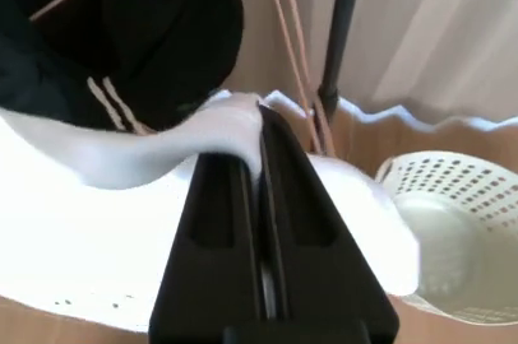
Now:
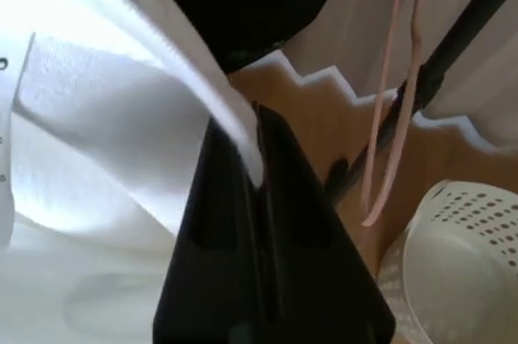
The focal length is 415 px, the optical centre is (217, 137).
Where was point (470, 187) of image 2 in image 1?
[414, 157]
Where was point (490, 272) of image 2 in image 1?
[460, 222]
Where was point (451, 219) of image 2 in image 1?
[413, 188]
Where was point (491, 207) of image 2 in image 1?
[439, 168]
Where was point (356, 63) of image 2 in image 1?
[294, 77]
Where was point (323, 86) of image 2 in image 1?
[273, 103]
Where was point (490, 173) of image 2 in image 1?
[436, 138]
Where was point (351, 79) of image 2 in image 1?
[295, 91]
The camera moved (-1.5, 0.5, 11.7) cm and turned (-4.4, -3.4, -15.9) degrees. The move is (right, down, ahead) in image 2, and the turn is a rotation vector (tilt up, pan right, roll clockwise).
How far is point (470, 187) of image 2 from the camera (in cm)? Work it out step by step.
Same point in image 1: (414, 157)
Lens distortion: small
With the camera's turn undone = (414, 157) rotated by (4.4, 3.4, 15.9) degrees = (434, 184)
Disparity in x = 434 - 470 = -36 px
Pixels from centre = 434 - 217 = 217 px
Depth = (focal length * move right - pixels from centre * move ahead) / disparity = (415 * (-1.5) - 217 * 11.7) / (-36) = (-622.5 - 2538.9) / (-36) = -3161.4 / (-36) = 87.8 cm
